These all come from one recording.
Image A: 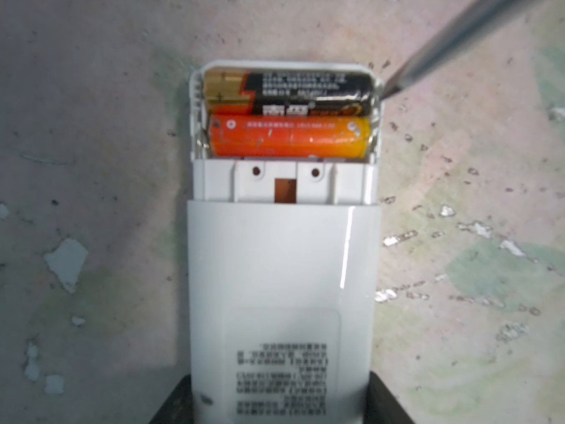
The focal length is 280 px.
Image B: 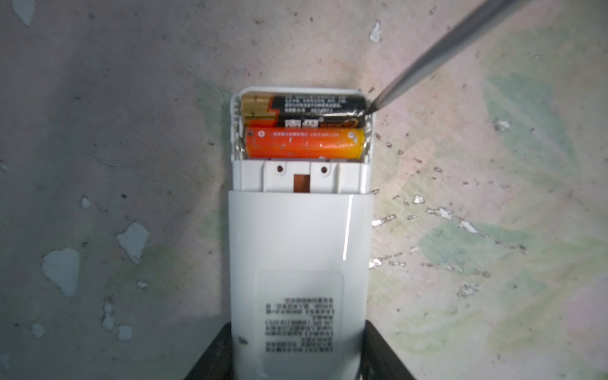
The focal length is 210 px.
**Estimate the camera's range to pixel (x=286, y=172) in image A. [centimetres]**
approximately 7.7 cm

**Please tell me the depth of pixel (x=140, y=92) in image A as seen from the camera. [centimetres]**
approximately 8.7 cm

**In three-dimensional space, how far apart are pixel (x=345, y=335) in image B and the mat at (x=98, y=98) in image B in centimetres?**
approximately 13.2 cm

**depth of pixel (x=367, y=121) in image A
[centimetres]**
approximately 7.9 cm

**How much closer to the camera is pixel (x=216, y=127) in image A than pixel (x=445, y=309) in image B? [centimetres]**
2.3 cm

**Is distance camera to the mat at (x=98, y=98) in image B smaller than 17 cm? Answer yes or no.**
yes

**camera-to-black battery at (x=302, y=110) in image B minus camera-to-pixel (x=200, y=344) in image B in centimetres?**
approximately -2.5 cm

